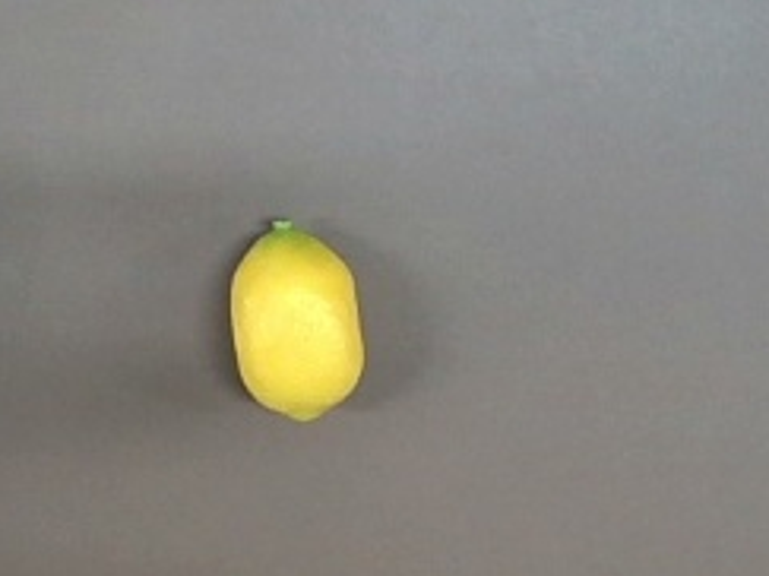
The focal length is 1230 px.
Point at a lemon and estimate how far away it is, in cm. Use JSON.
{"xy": [299, 346], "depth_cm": 54.5}
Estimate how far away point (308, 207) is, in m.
0.60
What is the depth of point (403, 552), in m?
0.63
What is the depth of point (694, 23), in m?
0.58
